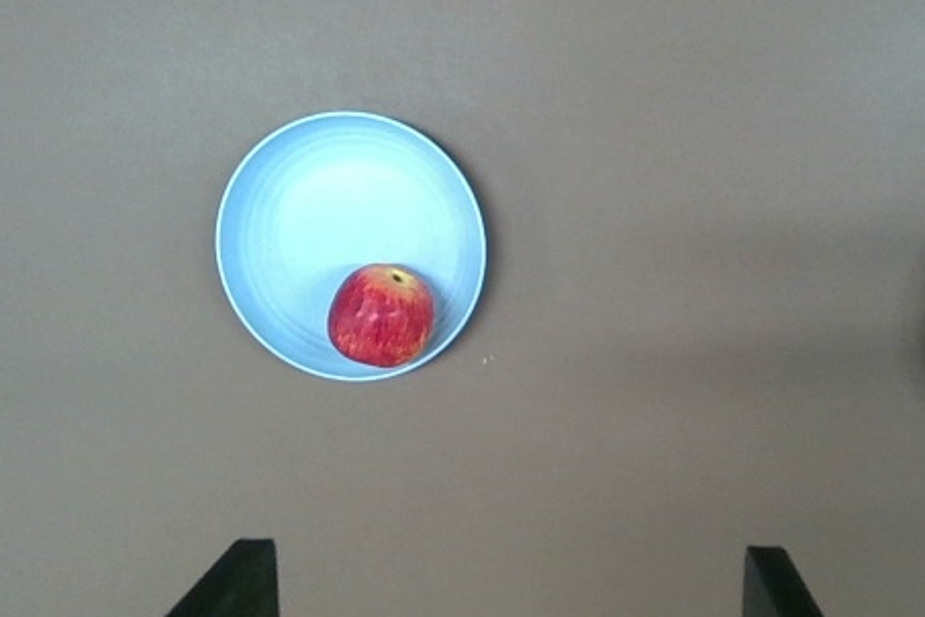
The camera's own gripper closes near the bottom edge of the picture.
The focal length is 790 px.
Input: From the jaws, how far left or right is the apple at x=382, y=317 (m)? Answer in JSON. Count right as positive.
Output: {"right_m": -0.114}
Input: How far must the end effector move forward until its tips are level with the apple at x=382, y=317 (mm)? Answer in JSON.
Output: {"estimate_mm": 385}
